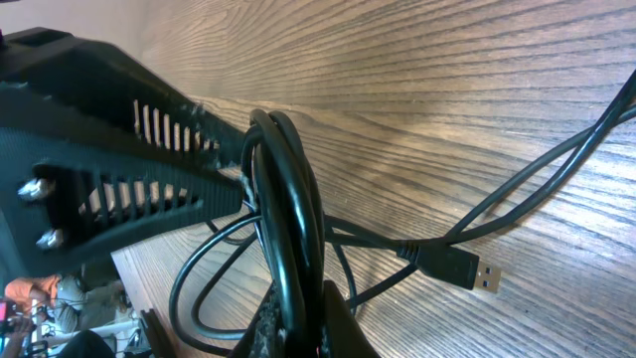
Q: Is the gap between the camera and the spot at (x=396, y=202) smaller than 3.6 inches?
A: No.
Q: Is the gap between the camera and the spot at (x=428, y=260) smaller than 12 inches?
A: Yes.
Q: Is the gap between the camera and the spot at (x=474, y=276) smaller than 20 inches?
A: Yes.
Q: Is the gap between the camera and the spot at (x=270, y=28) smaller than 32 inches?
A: Yes.
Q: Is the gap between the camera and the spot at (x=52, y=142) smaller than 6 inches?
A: Yes.
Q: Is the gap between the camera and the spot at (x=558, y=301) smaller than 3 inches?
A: No.
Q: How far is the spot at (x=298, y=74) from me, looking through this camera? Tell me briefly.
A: Roughly 12.2 inches from the viewpoint.
